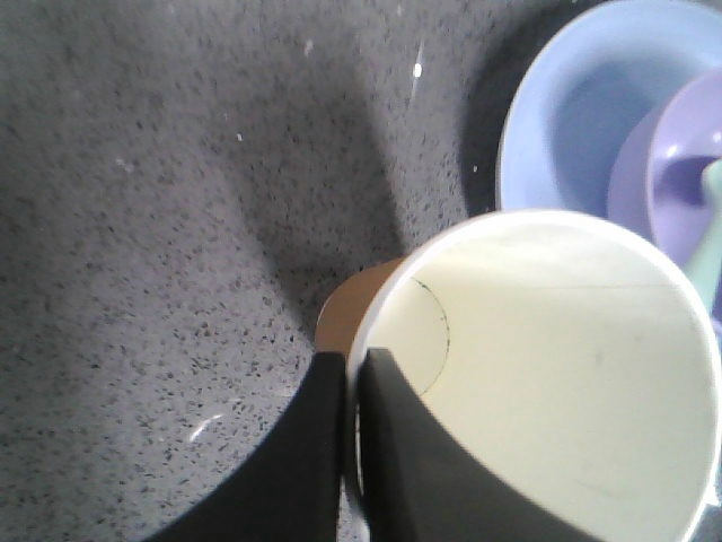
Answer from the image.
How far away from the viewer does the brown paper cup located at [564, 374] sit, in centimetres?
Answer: ~16.1 cm.
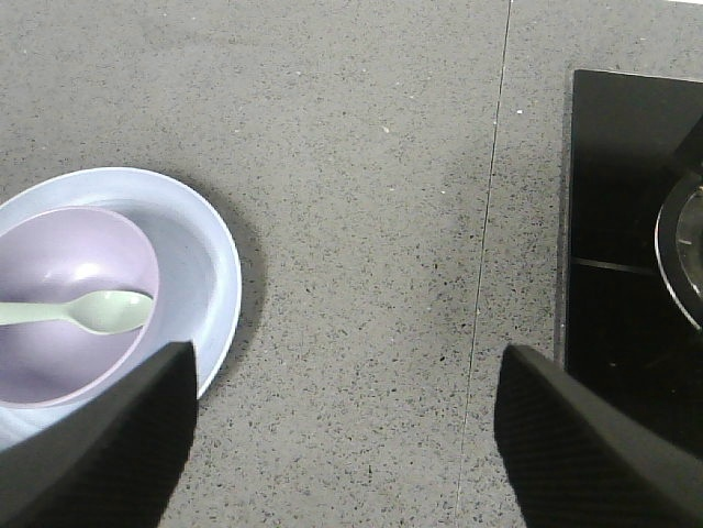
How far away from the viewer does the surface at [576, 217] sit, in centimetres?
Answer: ~41.5 cm.
